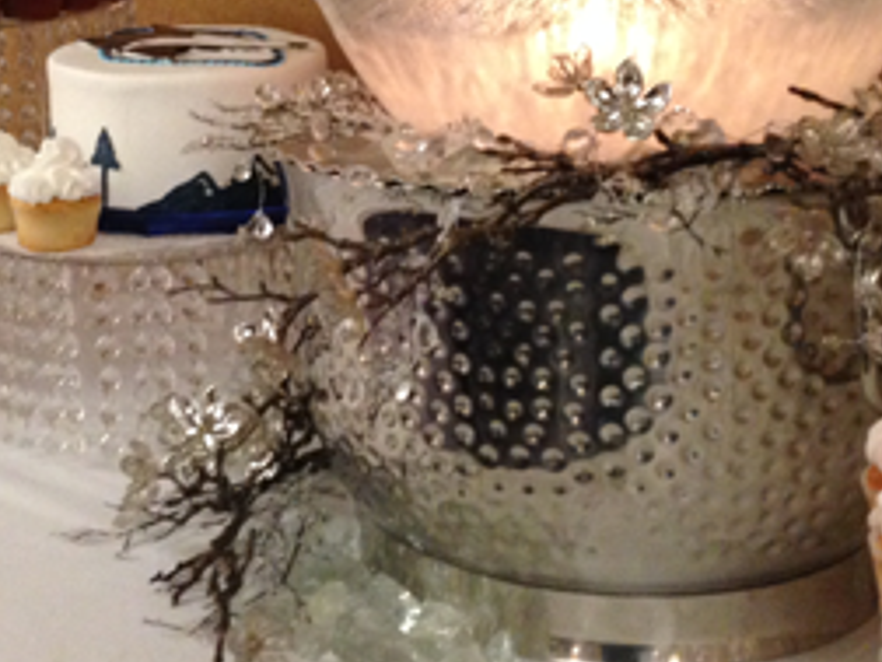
Operator: Which one is more in the foreground, the stainless steel bucket or the round white cake seen at (176,117)?
Robot: stainless steel bucket
Operator: What is the direct line distance between the round white cake seen at (176,117) and the stainless steel bucket seen at (614,422) (centimeters)?
Robot: 43
Operator: In this picture, how far from the camera is the point at (512,211) (centimeters)?
Robot: 107
Operator: How far is the point at (722,439) from me, looking through this camera (centimeters)?
Robot: 109
Operator: What's the range from the camera to the point at (453,450) (centimeters)?
Robot: 113
Operator: Let me know the depth of the point at (645,323). I need it in centimeters.
Robot: 108
